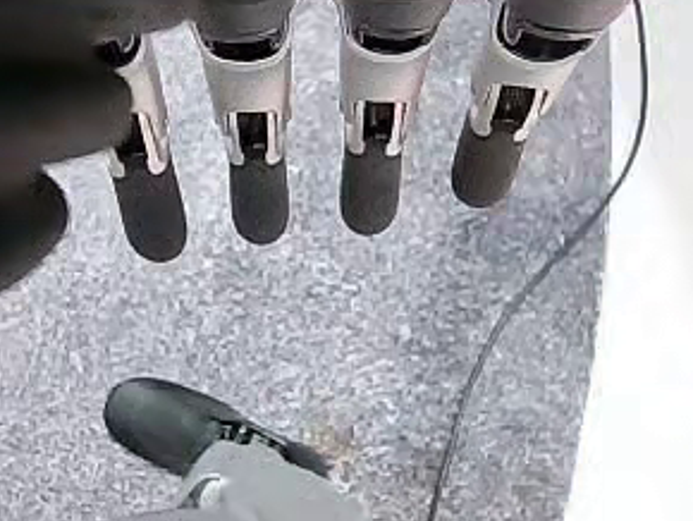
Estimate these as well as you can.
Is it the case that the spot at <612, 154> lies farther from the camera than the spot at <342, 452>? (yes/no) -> Yes.
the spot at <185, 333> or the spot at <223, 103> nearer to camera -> The spot at <223, 103>.
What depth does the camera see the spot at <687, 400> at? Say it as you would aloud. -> Seven hundred ten millimetres.
